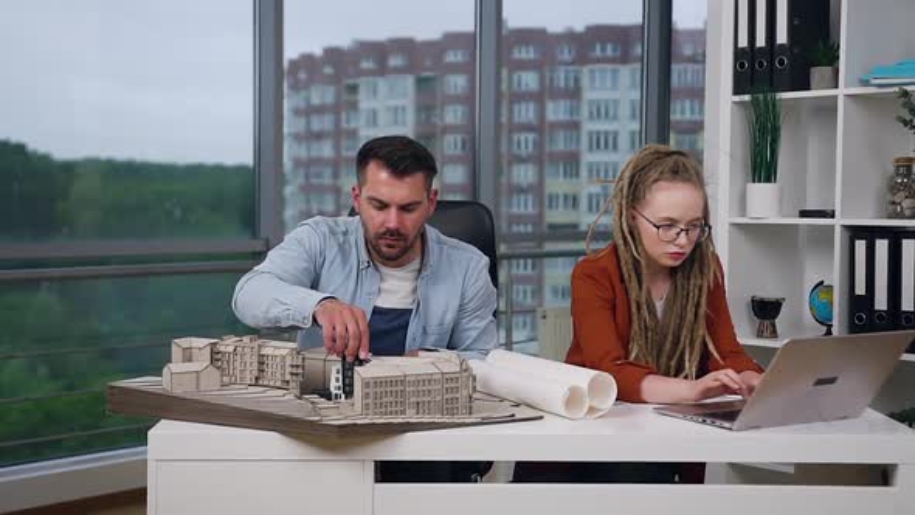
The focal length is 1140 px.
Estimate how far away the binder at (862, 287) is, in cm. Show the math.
Opposite edges: (861, 229), (859, 332)
Physical size ≈ 28.0 cm
Size in pixels = √((861 − 859)² + (332 − 229)²) = 103 px
Distance from the camera = focal length × physical size ÷ size in pixels = 1140 × 28.0 ÷ 103 = 309.9 cm
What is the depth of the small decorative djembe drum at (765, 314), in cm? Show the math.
Opposite edges: (767, 296), (767, 338)
Physical size ≈ 12.3 cm
Size in pixels = 338 − 296 = 42 px
Distance from the camera = focal length × physical size ÷ size in pixels = 1140 × 12.3 ÷ 42 = 333.9 cm
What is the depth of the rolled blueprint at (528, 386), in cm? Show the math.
Opposite edges: (472, 371), (588, 406)
Physical size ≈ 18.0 cm
Size in pixels = √((588 − 472)² + (406 − 371)²) = 121 px
Distance from the camera = focal length × physical size ÷ size in pixels = 1140 × 18.0 ÷ 121 = 169.6 cm
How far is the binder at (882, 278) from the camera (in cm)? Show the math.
Opposite edges: (882, 237), (882, 329)
Physical size ≈ 24.6 cm
Size in pixels = 329 − 237 = 92 px
Distance from the camera = focal length × physical size ÷ size in pixels = 1140 × 24.6 ÷ 92 = 304.8 cm
